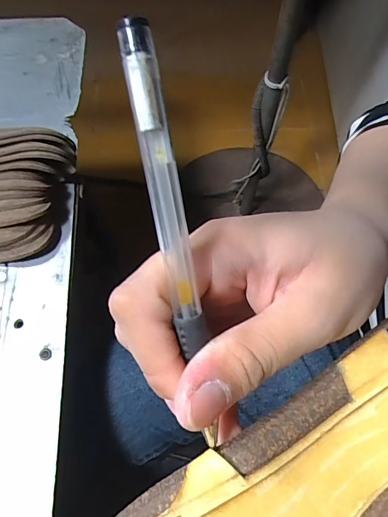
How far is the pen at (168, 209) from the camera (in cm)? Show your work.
Opposite edges: (132, 16), (196, 354)
True size across the view ≈ 10.5 cm
Size in the image = sqrt((196 - 132)^2 + (354 - 16)^2) = 344 px
Focal length ≈ 380 px
Depth = focal length * true size / size in the image = 380 * 10.5 / 344 = 11.6 cm
